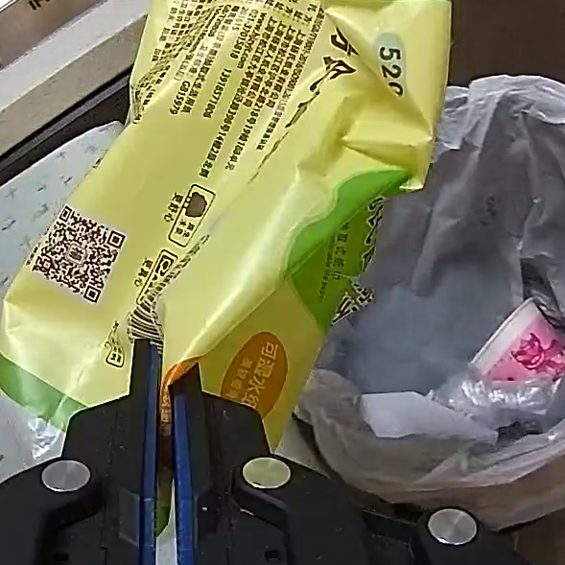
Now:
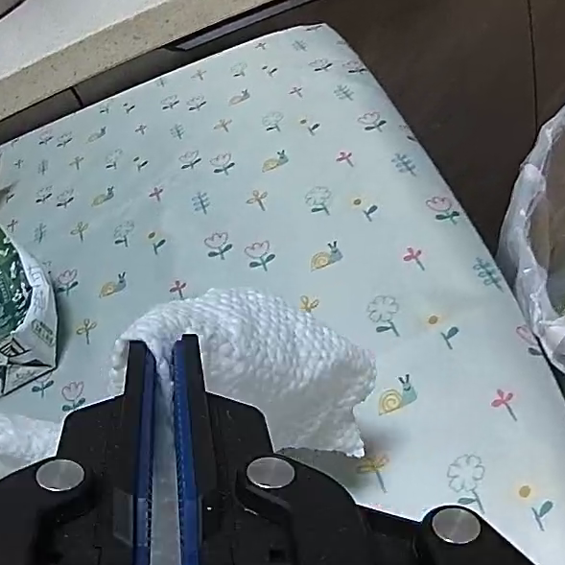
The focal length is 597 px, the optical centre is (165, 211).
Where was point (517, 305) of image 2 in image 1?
hidden
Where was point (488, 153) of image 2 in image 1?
hidden
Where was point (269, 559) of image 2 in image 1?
on the gripper
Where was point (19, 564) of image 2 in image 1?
on the gripper
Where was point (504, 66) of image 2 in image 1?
hidden
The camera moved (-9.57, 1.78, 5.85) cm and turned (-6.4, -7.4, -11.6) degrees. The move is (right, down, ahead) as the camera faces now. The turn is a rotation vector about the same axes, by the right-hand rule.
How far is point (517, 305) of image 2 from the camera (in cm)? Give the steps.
In image 1: hidden, so can't triangulate
Estimated depth ≈ 25.1 cm
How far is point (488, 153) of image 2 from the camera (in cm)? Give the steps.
In image 1: hidden, so can't triangulate
Estimated depth ≈ 68.0 cm
